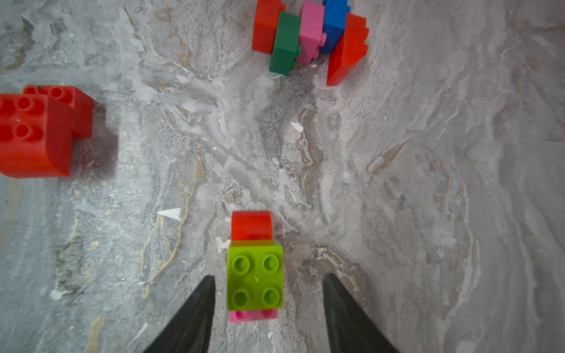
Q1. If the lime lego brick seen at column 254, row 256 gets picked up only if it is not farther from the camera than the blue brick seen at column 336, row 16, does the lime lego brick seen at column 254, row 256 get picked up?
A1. yes

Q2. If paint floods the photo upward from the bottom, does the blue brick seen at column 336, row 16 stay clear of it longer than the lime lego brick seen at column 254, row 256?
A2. yes

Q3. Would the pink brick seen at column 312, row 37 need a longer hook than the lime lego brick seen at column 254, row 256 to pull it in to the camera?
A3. yes

